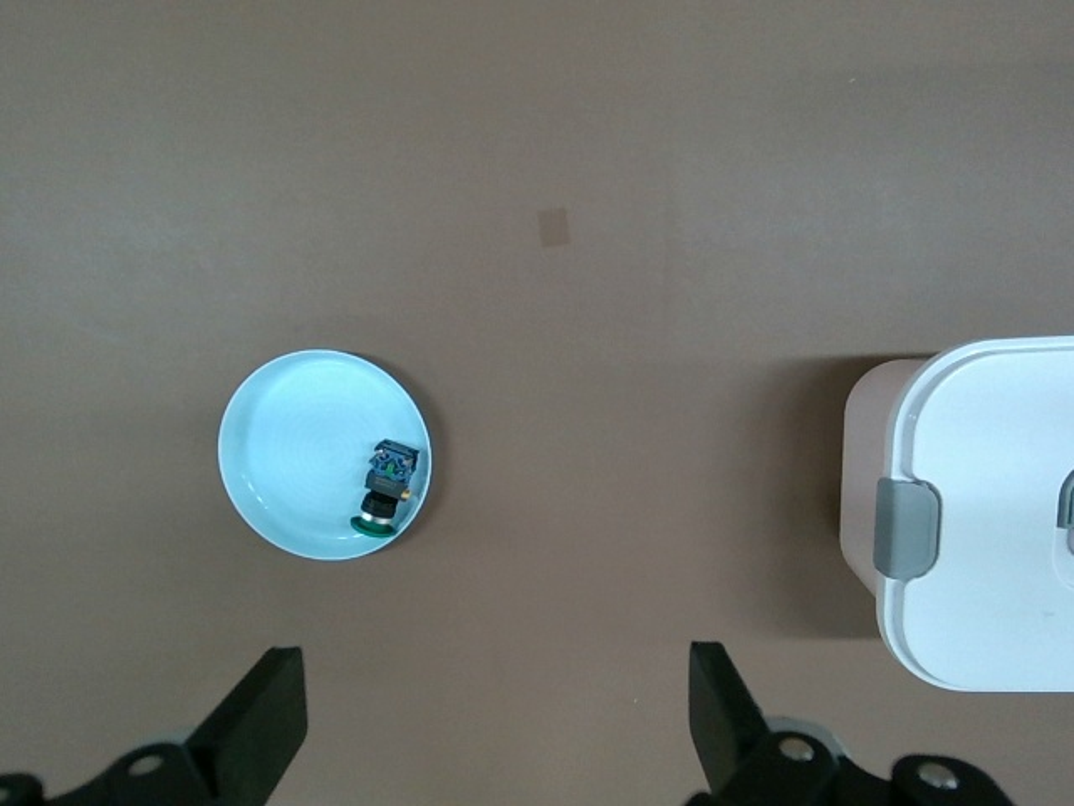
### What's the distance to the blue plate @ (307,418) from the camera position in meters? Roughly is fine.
0.57 m.

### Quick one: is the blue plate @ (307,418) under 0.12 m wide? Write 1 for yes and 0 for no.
0

